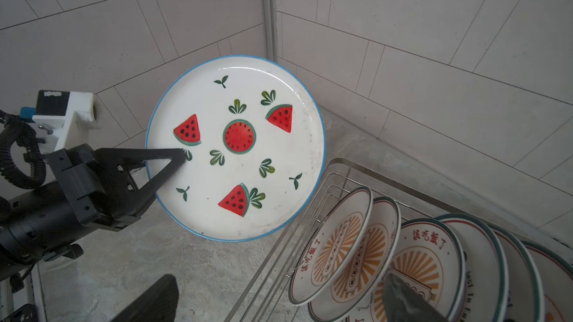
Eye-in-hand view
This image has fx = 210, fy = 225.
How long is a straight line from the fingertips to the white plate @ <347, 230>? 9.0 inches
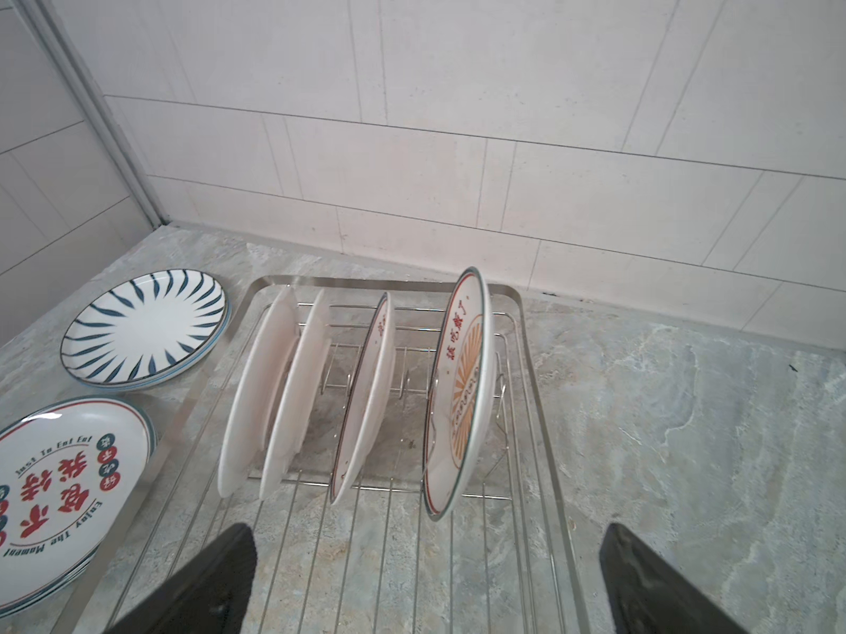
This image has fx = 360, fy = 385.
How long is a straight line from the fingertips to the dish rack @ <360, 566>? 11.0 inches
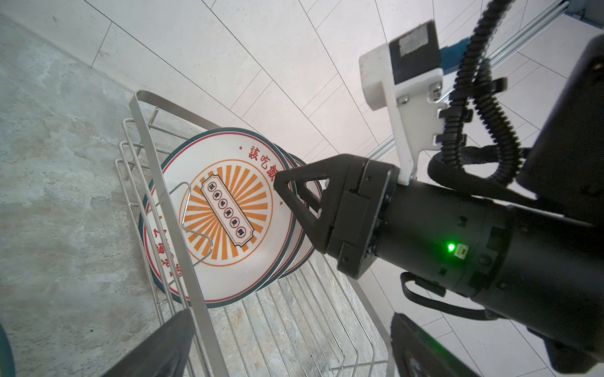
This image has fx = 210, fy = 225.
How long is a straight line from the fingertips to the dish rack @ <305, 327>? 13.2 inches
